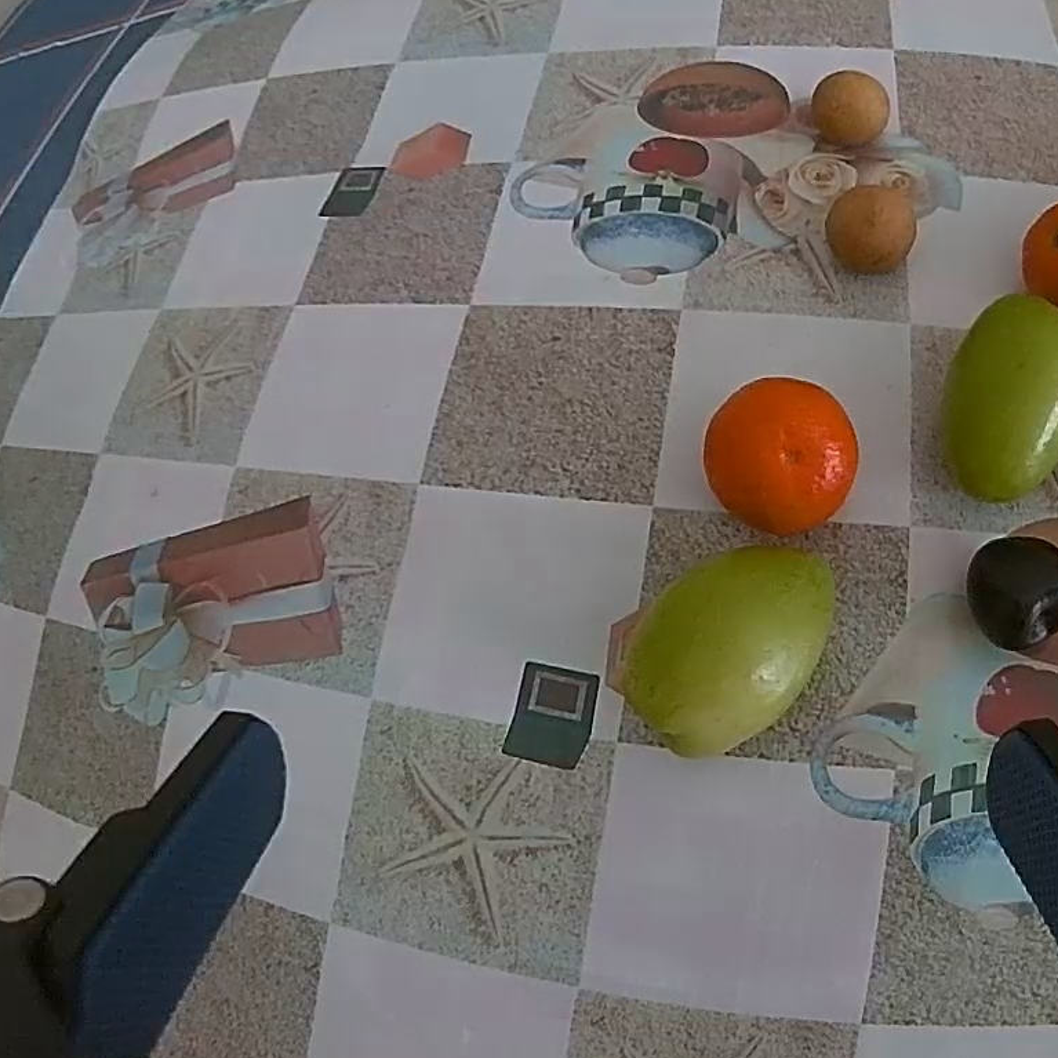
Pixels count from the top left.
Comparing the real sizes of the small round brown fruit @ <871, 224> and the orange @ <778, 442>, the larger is the orange.
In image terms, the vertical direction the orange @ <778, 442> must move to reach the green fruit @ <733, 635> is down.
